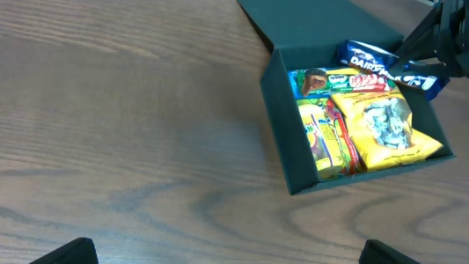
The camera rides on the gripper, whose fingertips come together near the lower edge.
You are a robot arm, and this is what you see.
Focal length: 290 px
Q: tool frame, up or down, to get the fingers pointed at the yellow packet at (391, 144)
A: down
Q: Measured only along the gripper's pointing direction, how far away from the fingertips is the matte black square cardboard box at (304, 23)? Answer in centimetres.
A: 40.2
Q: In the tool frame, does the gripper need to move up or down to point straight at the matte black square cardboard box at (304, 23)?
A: up
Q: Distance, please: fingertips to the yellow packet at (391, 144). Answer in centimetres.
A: 35.3
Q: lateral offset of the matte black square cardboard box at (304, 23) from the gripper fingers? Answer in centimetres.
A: right 12.0
